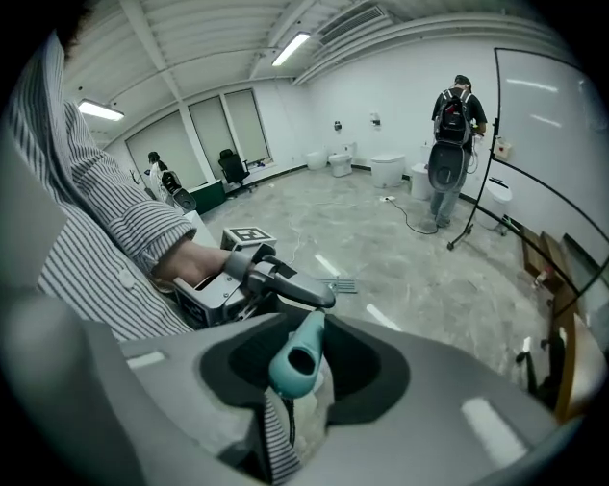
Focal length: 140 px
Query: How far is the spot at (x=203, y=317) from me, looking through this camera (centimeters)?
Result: 13.4 cm or so.
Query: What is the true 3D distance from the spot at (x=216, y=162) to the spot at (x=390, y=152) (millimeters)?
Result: Roughly 4092 mm.
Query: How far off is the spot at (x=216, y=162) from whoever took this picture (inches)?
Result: Looks like 125.6 in.
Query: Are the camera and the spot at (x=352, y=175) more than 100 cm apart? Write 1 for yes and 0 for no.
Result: 1
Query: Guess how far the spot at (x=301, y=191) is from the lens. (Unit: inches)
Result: Looks like 103.8 in.
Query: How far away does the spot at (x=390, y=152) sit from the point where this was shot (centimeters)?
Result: Roughly 238.3 cm from the viewpoint.
